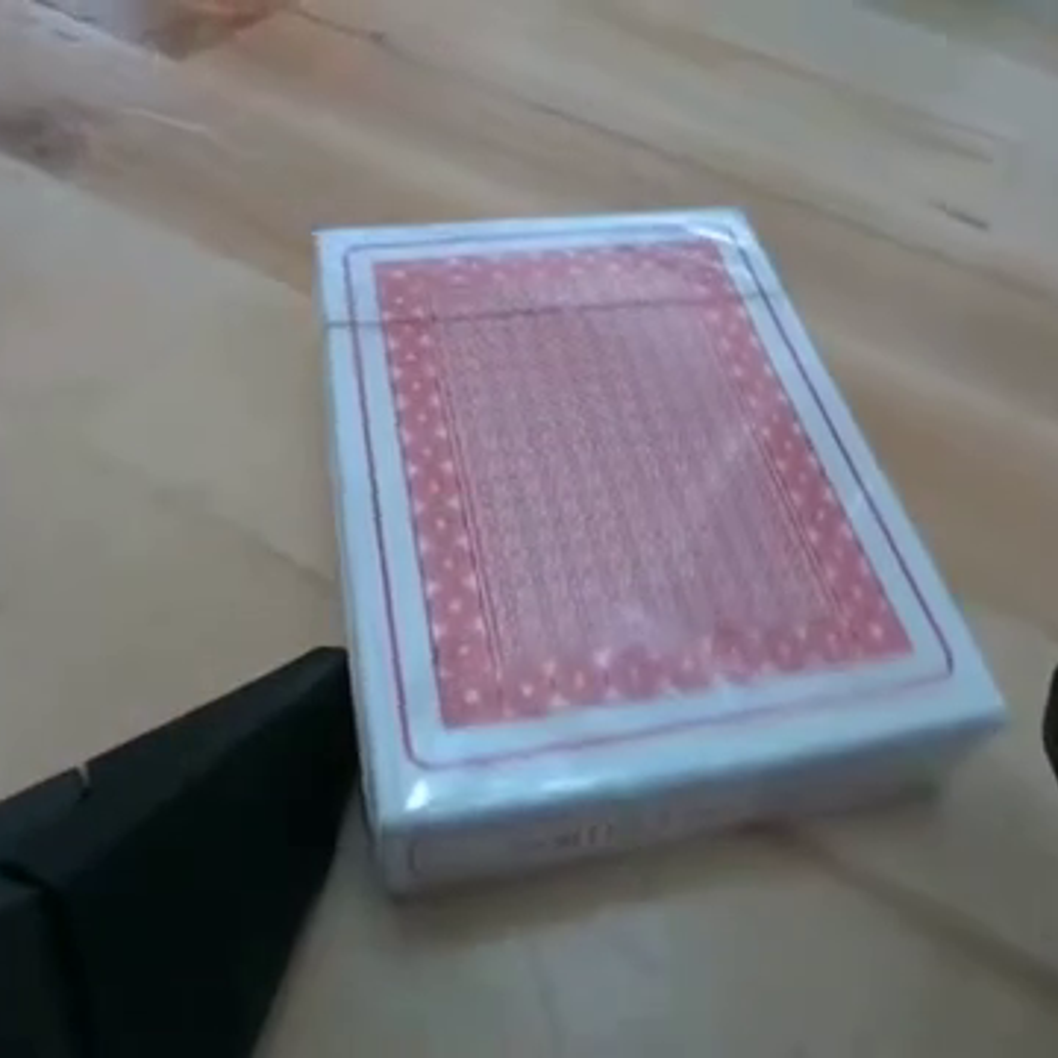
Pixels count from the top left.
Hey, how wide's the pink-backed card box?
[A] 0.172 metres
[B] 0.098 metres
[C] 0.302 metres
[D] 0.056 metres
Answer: D
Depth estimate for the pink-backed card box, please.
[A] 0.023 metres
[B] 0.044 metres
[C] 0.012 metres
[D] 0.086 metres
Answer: D
